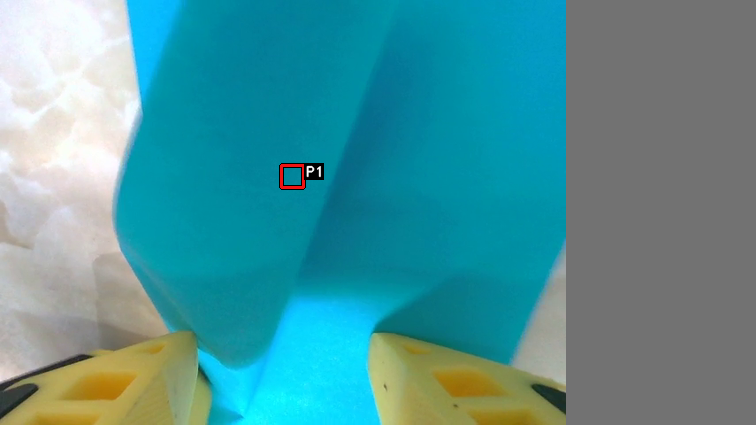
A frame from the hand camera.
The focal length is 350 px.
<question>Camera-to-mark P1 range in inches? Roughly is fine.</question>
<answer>3 inches</answer>
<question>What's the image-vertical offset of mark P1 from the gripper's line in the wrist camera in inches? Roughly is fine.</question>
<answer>up: 2 inches</answer>
